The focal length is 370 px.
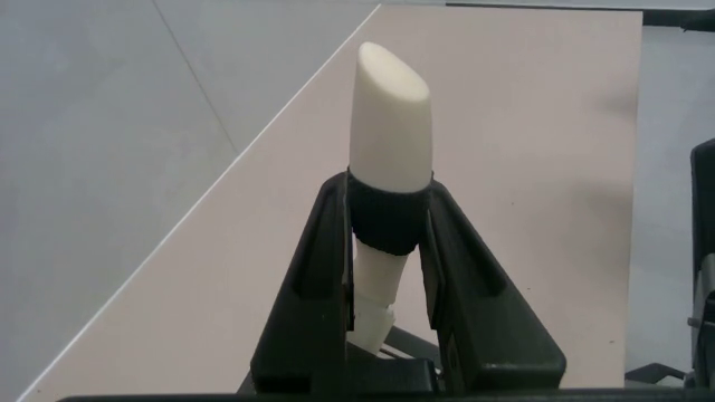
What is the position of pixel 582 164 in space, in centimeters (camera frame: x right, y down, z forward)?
(35.0, -6.6, 55.8)

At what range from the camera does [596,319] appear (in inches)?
15.76

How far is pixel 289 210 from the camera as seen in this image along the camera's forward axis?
577 millimetres

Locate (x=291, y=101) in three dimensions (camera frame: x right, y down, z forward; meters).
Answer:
(-0.143, -0.232, 0.794)

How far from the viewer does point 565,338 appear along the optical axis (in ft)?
1.280

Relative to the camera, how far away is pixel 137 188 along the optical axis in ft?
1.700

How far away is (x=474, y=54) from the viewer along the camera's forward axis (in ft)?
2.665

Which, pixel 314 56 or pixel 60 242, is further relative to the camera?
pixel 314 56

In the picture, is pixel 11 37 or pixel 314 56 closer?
pixel 11 37

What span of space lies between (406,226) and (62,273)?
1.734 ft

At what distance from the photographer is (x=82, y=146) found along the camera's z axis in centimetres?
43.9

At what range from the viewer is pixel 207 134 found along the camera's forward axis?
608 mm

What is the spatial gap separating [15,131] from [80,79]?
3.52 inches

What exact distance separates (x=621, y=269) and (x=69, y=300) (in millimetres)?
699

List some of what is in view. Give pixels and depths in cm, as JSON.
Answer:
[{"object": "utensil", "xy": [391, 113], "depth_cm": 7.9}]

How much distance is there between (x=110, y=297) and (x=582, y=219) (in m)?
0.670

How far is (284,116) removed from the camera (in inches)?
29.93

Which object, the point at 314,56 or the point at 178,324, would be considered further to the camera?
the point at 314,56
